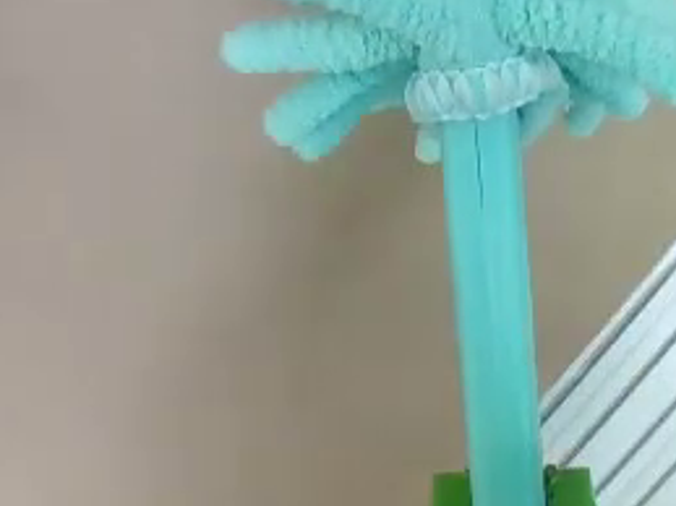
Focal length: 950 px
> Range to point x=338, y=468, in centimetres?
The camera is 37.8 centimetres from point x=338, y=468.
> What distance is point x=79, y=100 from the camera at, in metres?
That's 0.335 metres.
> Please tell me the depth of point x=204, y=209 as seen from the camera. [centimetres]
Estimated at 34.7 centimetres.
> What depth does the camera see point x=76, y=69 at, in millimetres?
The camera is 332 millimetres from point x=76, y=69.
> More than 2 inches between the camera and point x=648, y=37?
yep
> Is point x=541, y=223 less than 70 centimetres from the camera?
yep
